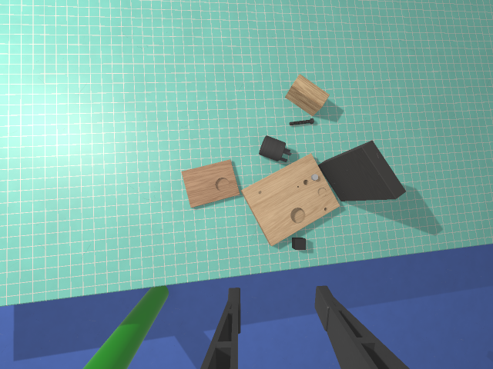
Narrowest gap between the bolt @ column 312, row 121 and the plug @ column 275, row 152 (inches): 2
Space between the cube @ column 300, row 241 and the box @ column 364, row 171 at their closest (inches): 5
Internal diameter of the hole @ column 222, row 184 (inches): 1
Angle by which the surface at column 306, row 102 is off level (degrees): 89
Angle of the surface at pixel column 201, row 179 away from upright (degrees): 90
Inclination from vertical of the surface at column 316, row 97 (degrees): 89
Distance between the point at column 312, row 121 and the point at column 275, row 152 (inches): 5
